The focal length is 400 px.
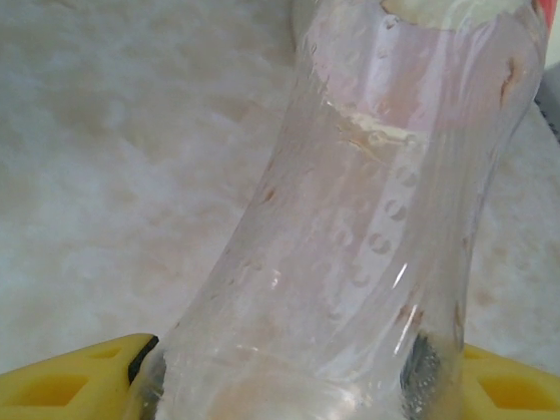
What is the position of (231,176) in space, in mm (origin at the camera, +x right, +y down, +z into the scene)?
(-41, -28, 340)

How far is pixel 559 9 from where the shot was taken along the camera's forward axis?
0.25 meters

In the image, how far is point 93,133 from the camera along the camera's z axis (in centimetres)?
29.7

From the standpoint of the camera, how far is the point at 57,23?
1.013 ft

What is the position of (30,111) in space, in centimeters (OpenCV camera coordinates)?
(-18.0, -7.1, 28.1)

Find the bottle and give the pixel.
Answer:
(384, 189)

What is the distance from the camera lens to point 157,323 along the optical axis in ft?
0.92

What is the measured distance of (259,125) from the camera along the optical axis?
368 millimetres

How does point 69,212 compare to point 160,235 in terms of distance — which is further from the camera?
point 160,235

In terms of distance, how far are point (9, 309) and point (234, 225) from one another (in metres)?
0.17

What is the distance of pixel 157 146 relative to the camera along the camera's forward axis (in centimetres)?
31.8

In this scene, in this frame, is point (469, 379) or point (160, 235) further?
point (160, 235)

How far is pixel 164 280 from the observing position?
0.29 metres

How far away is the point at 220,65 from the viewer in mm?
368

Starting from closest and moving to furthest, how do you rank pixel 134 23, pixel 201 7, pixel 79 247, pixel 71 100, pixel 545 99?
1. pixel 79 247
2. pixel 71 100
3. pixel 134 23
4. pixel 201 7
5. pixel 545 99

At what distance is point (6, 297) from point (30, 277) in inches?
0.68

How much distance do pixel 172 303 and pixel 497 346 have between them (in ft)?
1.16

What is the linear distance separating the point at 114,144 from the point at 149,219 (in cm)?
6.4
